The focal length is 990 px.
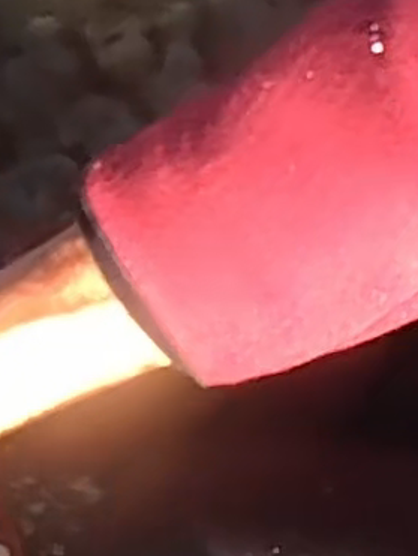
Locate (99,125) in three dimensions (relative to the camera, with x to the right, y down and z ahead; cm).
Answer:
(-5.8, -8.0, 54.8)

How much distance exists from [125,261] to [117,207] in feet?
0.048

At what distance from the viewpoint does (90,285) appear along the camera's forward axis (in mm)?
279

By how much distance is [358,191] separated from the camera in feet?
0.883

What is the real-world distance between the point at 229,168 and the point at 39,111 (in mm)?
299

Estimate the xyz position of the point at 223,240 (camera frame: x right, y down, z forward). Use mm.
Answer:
(4, -10, 272)

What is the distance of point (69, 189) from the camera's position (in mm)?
530

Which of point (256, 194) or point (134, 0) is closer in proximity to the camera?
point (256, 194)

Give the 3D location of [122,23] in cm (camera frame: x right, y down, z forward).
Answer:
(-4.4, -13.1, 54.2)

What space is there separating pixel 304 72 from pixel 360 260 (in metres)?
0.052

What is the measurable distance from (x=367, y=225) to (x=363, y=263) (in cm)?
1.2

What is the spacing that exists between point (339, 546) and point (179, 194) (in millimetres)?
105

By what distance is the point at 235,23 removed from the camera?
56.1 centimetres

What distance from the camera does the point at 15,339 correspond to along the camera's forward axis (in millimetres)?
276

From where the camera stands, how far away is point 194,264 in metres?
0.273

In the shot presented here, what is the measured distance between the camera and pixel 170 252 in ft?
0.893

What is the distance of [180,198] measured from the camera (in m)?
0.273

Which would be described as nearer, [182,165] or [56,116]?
[182,165]

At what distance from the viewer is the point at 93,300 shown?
28.0 centimetres

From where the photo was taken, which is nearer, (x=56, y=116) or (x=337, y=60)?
(x=337, y=60)

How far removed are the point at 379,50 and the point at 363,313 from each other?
0.074 m
